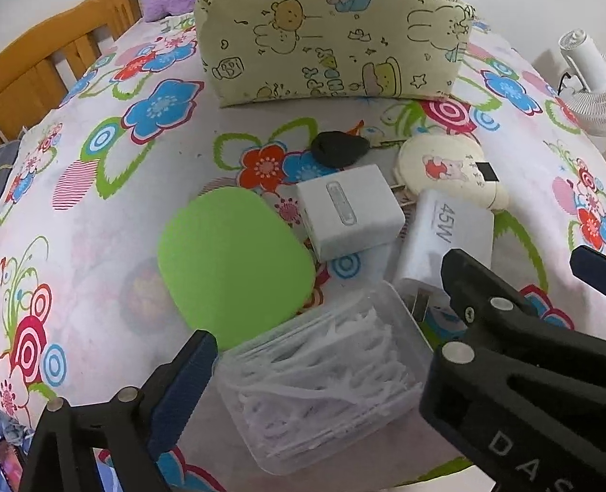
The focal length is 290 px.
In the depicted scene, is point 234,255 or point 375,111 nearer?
point 234,255

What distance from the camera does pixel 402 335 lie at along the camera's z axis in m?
0.123

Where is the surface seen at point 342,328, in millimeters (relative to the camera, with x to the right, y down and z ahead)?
(17, 36, 123)

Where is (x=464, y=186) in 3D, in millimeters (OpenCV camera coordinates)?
(103, -39, 165)

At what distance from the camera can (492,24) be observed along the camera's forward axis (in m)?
0.448

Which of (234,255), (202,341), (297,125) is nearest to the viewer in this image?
(202,341)

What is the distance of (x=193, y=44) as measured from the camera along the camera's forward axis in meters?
0.295

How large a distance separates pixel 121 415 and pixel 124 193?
0.172 m

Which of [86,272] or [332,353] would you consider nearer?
[332,353]

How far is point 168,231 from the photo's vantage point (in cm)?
16.0

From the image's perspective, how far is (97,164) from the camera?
0.203 meters

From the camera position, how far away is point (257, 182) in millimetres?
182

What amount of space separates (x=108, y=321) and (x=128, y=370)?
0.033 m

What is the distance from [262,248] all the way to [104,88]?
32.8 centimetres

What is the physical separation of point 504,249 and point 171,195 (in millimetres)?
220

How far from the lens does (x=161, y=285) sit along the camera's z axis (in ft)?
0.503

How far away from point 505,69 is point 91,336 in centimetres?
50.7

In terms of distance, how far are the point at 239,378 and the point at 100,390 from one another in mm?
98

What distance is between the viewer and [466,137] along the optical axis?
18.7 centimetres

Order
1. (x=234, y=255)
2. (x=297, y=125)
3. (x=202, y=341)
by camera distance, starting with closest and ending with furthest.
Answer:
1. (x=202, y=341)
2. (x=234, y=255)
3. (x=297, y=125)

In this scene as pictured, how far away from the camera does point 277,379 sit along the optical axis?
0.113 meters

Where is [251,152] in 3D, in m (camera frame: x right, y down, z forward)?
(-0.036, -0.064, 0.194)

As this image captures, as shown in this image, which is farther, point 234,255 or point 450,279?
point 234,255
